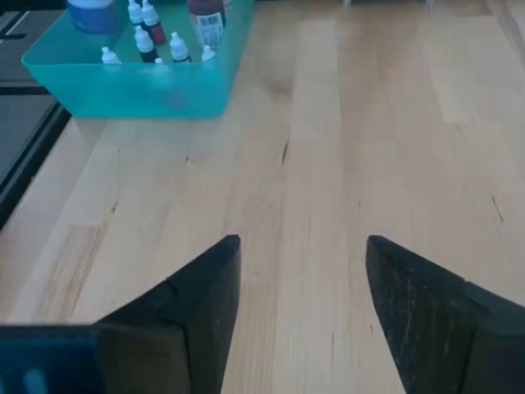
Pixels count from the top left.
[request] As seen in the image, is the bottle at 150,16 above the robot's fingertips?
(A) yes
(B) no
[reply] (A) yes
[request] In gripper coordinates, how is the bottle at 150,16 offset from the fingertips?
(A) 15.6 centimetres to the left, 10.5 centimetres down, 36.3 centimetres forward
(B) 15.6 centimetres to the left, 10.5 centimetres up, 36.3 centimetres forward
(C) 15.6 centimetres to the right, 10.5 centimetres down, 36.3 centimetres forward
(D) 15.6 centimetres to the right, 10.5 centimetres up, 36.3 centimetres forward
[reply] (B) 15.6 centimetres to the left, 10.5 centimetres up, 36.3 centimetres forward
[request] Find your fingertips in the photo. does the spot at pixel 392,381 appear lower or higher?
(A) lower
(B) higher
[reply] (A) lower
